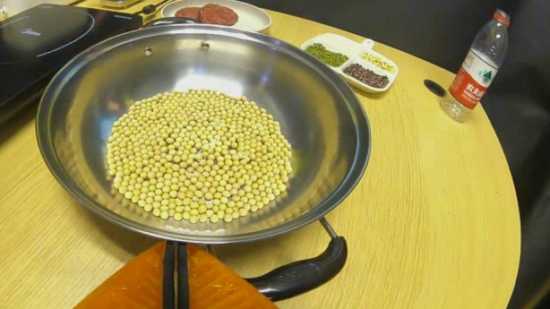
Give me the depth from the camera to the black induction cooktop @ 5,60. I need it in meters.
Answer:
around 0.210 meters
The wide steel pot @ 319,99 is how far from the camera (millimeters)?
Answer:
around 273 millimeters
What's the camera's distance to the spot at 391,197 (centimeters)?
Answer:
around 28.8 centimeters
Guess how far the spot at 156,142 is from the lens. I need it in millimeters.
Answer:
around 234 millimeters
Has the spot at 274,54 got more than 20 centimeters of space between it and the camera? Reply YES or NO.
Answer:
YES
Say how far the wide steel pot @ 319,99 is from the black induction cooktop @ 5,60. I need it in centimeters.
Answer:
around 36.7 centimeters
